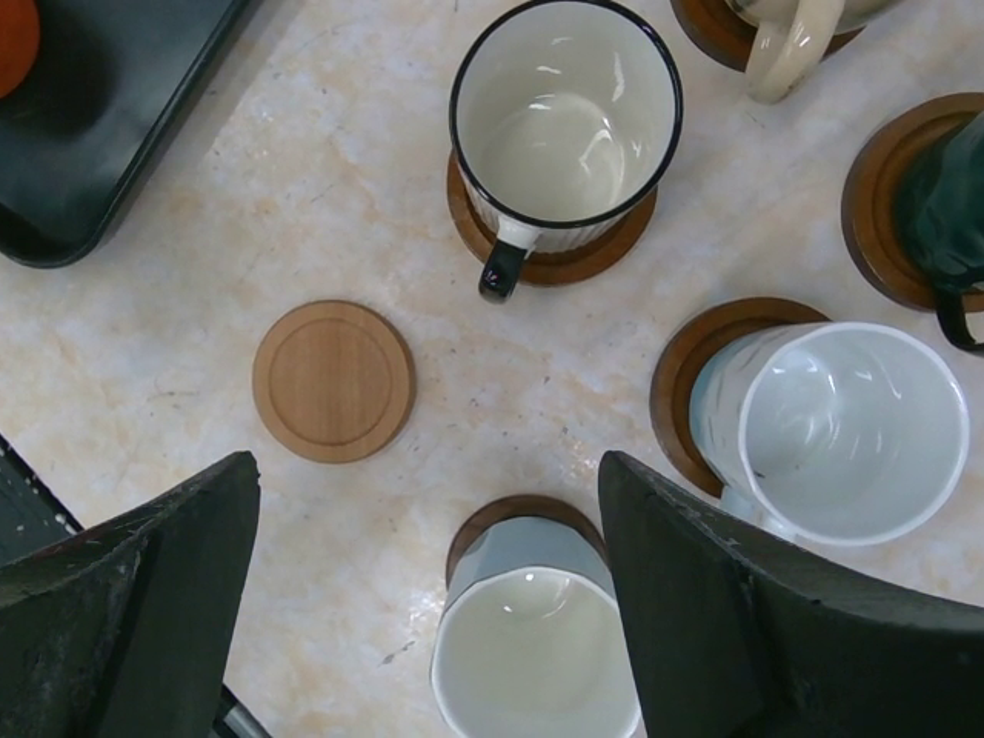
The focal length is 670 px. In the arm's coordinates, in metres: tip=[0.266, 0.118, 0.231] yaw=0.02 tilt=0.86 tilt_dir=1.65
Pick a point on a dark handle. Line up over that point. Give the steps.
Dark handle: pixel (497, 283)
Spot straight below the gripper: (462, 405)
Offset right in the image ≈ 0.018 m
Offset up in the image ≈ 0.055 m
Image right, in the arm's axes = (cos(yaw), sin(yaw)) = (cos(0.02), sin(0.02)) = (1.000, 0.020)
Image up, in the arm's axes = (-sin(yaw), cos(yaw)) = (-0.020, 1.000)
Move = offset right × image right + offset up × image up = 0.018 × (1.000, 0.020) + 0.055 × (-0.020, 1.000) = (0.017, 0.055) m
Goal = tip + move = (0.266, 0.118) + (0.017, 0.055) = (0.283, 0.173) m
Length of the move = √(0.017² + 0.055²) = 0.058 m
Lined up already (within 0.02 m)? 0.058 ≥ 0.02, so no
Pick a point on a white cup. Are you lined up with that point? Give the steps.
White cup: pixel (827, 403)
Spot straight below the gripper: (462, 405)
Offset right in the image ≈ 0.192 m
Offset up in the image ≈ 0.002 m
Image right, in the arm's axes = (cos(yaw), sin(yaw)) = (cos(0.02), sin(0.02)) = (1.000, 0.020)
Image up, in the arm's axes = (-sin(yaw), cos(yaw)) = (-0.020, 1.000)
Move = offset right × image right + offset up × image up = 0.192 × (1.000, 0.020) + 0.002 × (-0.020, 1.000) = (0.192, 0.006) m
Goal = tip + move = (0.266, 0.118) + (0.192, 0.006) = (0.458, 0.124) m
Length of the move = √(0.192² + 0.006²) = 0.192 m
Lined up (within 0.02 m)? 0.192 ≥ 0.02, so no
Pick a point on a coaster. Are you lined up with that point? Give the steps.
Coaster: pixel (334, 362)
Spot straight below the gripper: (462, 405)
Offset right in the image ≈ -0.070 m
Offset up in the image ≈ 0.023 m
Image right, in the arm's axes = (cos(yaw), sin(yaw)) = (cos(0.02), sin(0.02)) = (1.000, 0.020)
Image up, in the arm's axes = (-sin(yaw), cos(yaw)) = (-0.020, 1.000)
Move = offset right × image right + offset up × image up = -0.070 × (1.000, 0.020) + 0.023 × (-0.020, 1.000) = (-0.070, 0.022) m
Goal = tip + move = (0.266, 0.118) + (-0.070, 0.022) = (0.196, 0.140) m
Length of the move = √((-0.070)² + 0.022²) = 0.073 m
Lined up (within 0.02 m)? 0.073 ≥ 0.02, so no
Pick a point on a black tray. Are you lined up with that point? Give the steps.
Black tray: pixel (31, 162)
Spot straight below the gripper: (462, 405)
Offset right in the image ≈ -0.249 m
Offset up in the image ≈ 0.139 m
Image right, in the arm's axes = (cos(yaw), sin(yaw)) = (cos(0.02), sin(0.02)) = (1.000, 0.020)
Image up, in the arm's axes = (-sin(yaw), cos(yaw)) = (-0.020, 1.000)
Move = offset right × image right + offset up × image up = -0.249 × (1.000, 0.020) + 0.139 × (-0.020, 1.000) = (-0.252, 0.134) m
Goal = tip + move = (0.266, 0.118) + (-0.252, 0.134) = (0.014, 0.252) m
Length of the move = √((-0.252)² + 0.134²) = 0.285 m
Lined up (within 0.02 m)? 0.285 ≥ 0.02, so no
